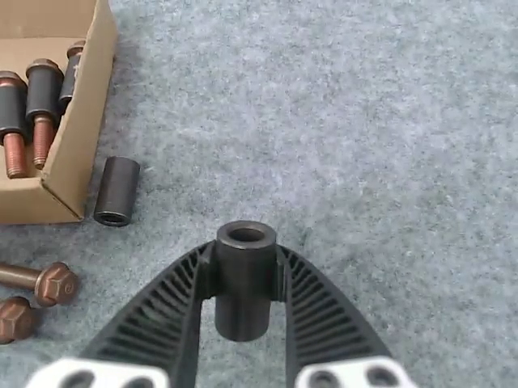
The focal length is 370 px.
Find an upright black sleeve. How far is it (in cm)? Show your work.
Location: (244, 291)
Endpoints: (246, 221), (246, 340)
Apparent size = 340 - 221 = 119 px
Actual size: about 4.2 cm
Distance = focal length * actual size / apparent size = 370 * 4.2 / 119 = 13.1 cm
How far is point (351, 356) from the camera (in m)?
0.083
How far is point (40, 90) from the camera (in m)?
0.238
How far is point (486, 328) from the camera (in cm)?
18.8
